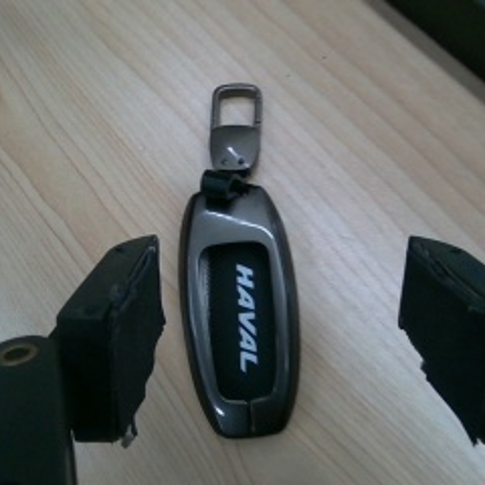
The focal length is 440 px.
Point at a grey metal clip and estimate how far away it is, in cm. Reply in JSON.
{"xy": [237, 126], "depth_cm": 17.9}
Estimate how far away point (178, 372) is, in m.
0.163
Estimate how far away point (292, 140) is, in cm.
18.5
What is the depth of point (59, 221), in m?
0.180
